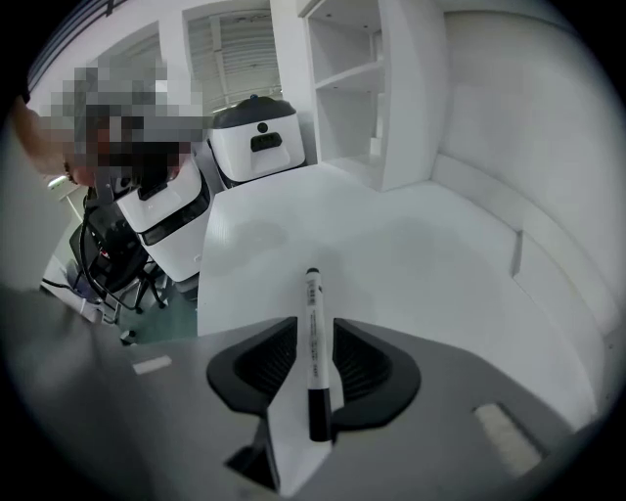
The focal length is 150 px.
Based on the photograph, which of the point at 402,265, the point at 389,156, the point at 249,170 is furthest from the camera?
the point at 249,170

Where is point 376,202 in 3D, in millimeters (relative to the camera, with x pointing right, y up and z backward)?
(124, 92, -282)

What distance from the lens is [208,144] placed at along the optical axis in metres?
0.721

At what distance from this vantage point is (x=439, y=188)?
316 mm

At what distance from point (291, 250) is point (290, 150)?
31.18 inches

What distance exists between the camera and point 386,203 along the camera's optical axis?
276 mm

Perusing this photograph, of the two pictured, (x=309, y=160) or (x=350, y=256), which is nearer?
(x=350, y=256)

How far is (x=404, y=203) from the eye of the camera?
0.895ft

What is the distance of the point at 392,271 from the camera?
167 millimetres

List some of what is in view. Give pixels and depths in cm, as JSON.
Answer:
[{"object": "marker", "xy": [313, 298], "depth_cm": 11.6}, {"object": "desk", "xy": [421, 264], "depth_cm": 16.8}]

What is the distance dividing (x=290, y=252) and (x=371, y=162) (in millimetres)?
437

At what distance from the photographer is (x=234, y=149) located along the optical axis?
0.614m

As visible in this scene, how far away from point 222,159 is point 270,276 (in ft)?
2.718

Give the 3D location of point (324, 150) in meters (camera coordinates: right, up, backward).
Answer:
(0.030, 0.328, -0.448)

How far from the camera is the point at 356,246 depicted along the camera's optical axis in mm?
204

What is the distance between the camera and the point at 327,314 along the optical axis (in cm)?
14.1

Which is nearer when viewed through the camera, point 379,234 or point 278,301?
point 278,301

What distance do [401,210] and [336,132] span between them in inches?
14.58
